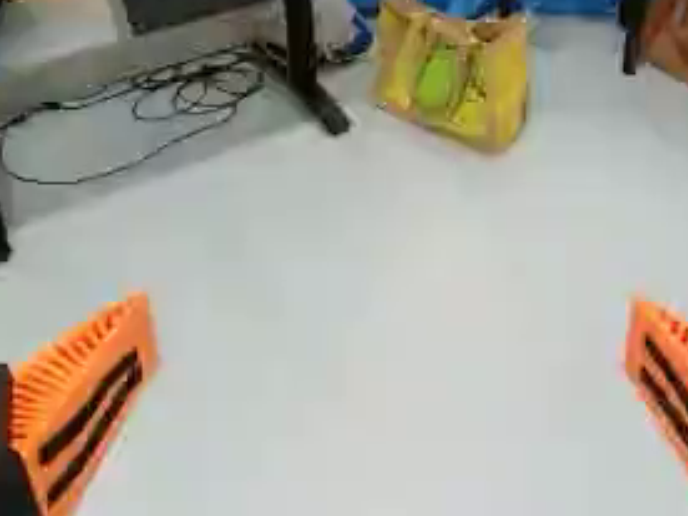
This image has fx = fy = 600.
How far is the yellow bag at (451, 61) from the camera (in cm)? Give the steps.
Real size: about 29.9 cm
Edges: (434, 128), (463, 20)
Apparent size = sqrt((463 - 434)^2 + (128 - 20)^2) = 112 px
Depth = focal length * real size / apparent size = 600 * 29.9 / 112 = 160.2 cm
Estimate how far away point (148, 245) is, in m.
1.363
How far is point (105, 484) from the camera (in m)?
0.965
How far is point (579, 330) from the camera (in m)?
1.191
